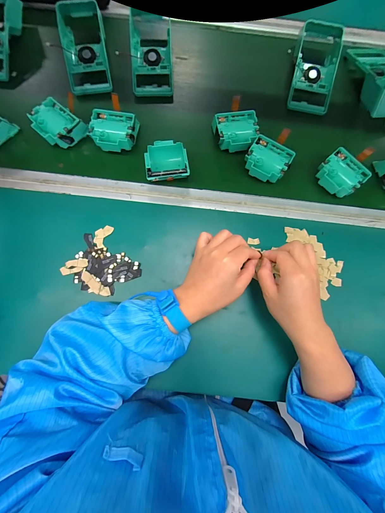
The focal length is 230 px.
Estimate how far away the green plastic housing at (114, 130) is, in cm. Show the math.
Opposite edges: (88, 128), (139, 128)
Actual span ≈ 9.4 cm
Span in the image = 139 - 88 = 51 px
Depth = focal length · actual span / span in the image = 230 · 9.4 / 51 = 42.4 cm
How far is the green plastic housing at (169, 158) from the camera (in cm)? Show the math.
Opposite edges: (144, 161), (188, 161)
Actual span ≈ 7.8 cm
Span in the image = 188 - 144 = 44 px
Depth = focal length · actual span / span in the image = 230 · 7.8 / 44 = 40.8 cm
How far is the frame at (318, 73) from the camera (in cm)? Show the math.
Opposite edges: (324, 21), (304, 112)
Actual span ≈ 19.0 cm
Span in the image = √((324 - 304)² + (112 - 21)²) = 93 px
Depth = focal length · actual span / span in the image = 230 · 19.0 / 93 = 47.0 cm
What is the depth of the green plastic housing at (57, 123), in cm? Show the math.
Opposite edges: (35, 106), (78, 142)
Actual span ≈ 10.2 cm
Span in the image = √((78 - 35)² + (142 - 106)²) = 56 px
Depth = focal length · actual span / span in the image = 230 · 10.2 / 56 = 41.9 cm
